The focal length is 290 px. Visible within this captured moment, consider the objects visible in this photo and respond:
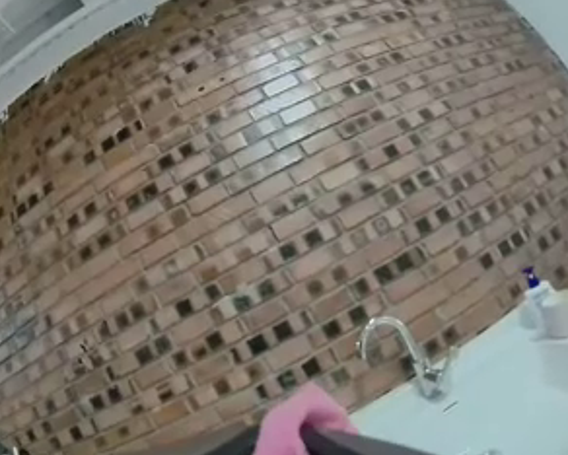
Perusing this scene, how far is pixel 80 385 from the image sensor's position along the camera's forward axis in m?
0.709

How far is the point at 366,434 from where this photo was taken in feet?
1.984

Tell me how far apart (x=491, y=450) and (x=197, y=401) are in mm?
756

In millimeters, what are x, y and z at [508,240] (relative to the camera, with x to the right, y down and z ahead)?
(698, 18, 791)

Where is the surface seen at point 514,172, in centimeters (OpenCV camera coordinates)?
(76.5, -20.9, 84.7)

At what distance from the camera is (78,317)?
762 mm

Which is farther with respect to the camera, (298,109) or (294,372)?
(298,109)

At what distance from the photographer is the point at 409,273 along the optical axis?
2.533 ft

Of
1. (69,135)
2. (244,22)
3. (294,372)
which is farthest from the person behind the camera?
(244,22)

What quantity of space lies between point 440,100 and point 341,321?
2.635 ft

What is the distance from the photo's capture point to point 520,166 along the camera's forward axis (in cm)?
85.3

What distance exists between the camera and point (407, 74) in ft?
3.091

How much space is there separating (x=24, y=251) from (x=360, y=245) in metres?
1.116

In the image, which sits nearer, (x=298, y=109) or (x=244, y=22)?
(x=298, y=109)

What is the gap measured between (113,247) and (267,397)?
63.0cm

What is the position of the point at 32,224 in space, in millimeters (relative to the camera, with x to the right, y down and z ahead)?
(-879, -41, 846)

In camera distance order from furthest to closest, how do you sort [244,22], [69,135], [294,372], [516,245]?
[244,22] → [69,135] → [516,245] → [294,372]

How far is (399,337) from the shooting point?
2.390 feet

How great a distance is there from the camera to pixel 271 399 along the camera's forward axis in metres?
0.696

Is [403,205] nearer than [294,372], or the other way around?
[294,372]

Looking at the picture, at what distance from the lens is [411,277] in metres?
0.769

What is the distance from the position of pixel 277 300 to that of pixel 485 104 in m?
0.986

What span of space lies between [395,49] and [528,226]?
754mm
